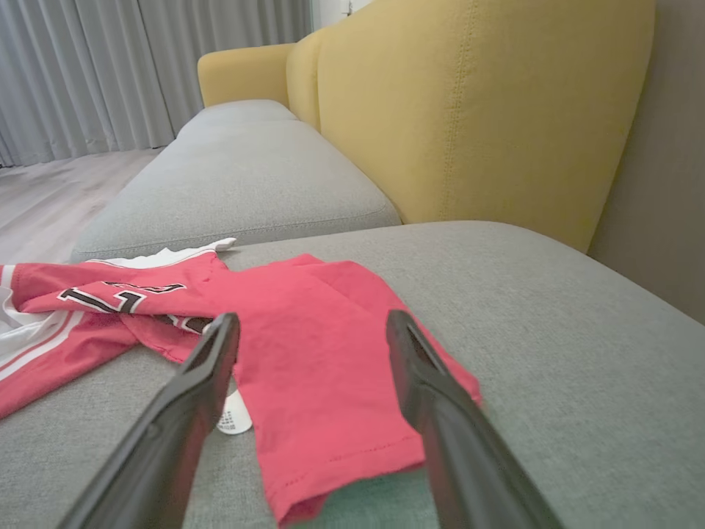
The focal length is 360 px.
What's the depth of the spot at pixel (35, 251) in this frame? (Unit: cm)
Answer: I'd estimate 129.3 centimeters.
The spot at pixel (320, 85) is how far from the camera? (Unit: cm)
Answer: The depth is 140.3 centimeters.
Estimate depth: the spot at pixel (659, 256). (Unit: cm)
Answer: The camera is 58.2 centimeters from the spot at pixel (659, 256).
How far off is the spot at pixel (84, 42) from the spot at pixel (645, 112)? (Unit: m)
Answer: Close to 3.723 meters.
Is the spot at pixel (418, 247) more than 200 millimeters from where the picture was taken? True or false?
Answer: true
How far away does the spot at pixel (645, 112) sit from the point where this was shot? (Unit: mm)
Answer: About 575 millimeters from the camera.
